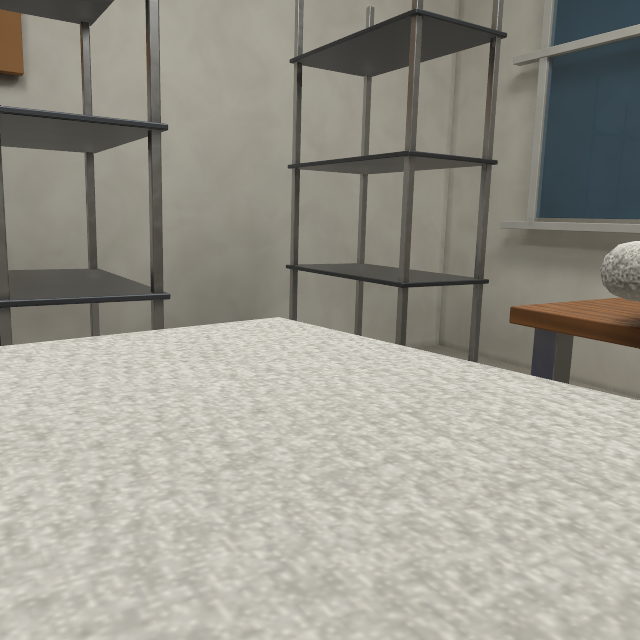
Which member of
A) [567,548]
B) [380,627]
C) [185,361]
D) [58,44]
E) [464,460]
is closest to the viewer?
[380,627]

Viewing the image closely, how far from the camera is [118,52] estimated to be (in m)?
3.191

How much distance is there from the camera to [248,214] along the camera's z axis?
3735 mm

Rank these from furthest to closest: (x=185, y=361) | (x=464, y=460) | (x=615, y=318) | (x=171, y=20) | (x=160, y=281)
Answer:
(x=171, y=20) → (x=160, y=281) → (x=615, y=318) → (x=185, y=361) → (x=464, y=460)

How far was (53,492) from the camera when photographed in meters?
0.147

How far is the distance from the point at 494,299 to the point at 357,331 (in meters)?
1.582

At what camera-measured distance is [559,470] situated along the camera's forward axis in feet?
0.554

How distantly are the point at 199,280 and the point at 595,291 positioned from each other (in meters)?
2.370

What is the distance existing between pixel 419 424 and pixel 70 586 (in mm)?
123

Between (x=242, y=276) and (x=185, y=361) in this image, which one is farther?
(x=242, y=276)

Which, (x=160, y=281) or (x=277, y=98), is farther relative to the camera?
(x=277, y=98)

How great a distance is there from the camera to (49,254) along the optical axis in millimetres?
3161

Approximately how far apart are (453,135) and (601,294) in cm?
166.7

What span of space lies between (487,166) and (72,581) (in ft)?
7.891

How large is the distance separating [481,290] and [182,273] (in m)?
1.859

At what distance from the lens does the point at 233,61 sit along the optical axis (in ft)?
11.598

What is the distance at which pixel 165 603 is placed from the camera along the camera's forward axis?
106 mm

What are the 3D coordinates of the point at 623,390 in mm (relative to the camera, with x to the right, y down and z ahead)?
(1762, 409, 3521)

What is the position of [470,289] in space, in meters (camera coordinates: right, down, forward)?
(1.108, -0.225, 4.468)

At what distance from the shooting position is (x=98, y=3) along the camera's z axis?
2.011 m

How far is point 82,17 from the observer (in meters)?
2.161

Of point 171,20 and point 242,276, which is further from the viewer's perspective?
point 242,276

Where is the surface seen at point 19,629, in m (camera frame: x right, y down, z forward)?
(-0.049, 0.050, 0.099)
